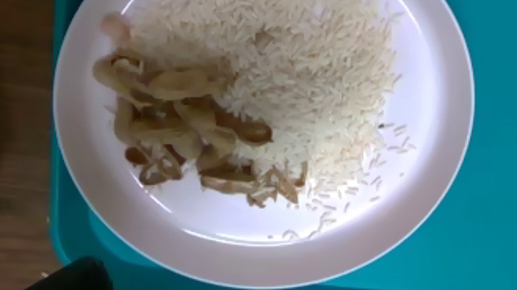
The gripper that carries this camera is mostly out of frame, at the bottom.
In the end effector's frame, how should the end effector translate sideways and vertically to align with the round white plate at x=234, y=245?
44 millimeters left, 113 millimeters down

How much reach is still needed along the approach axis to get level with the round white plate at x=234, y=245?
138 millimeters

